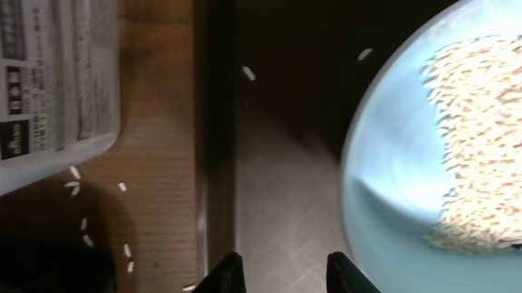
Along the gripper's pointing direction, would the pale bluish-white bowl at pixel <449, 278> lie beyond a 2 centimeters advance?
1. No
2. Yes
2
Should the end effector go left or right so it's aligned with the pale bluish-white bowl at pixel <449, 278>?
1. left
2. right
2
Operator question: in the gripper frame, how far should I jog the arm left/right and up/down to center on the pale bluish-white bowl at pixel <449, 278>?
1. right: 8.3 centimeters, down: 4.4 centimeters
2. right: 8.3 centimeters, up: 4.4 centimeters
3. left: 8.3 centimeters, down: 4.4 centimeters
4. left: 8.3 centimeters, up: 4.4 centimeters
1
